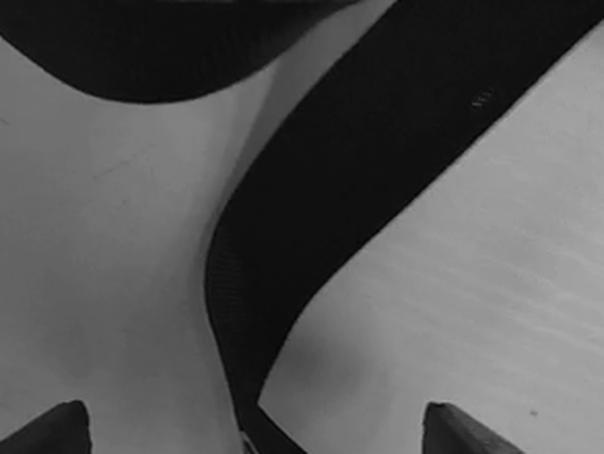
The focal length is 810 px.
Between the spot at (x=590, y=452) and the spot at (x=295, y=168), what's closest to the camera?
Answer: the spot at (x=295, y=168)
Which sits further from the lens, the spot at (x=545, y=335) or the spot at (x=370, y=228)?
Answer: the spot at (x=545, y=335)
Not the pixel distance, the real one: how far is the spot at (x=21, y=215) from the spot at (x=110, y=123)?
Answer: 21 millimetres
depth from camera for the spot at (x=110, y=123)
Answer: 126 millimetres
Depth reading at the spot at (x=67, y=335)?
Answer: 140 millimetres
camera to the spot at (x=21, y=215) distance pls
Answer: 129 millimetres
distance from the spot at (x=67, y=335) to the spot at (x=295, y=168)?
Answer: 51 millimetres
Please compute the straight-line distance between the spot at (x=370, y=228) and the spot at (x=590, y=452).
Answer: 91 millimetres
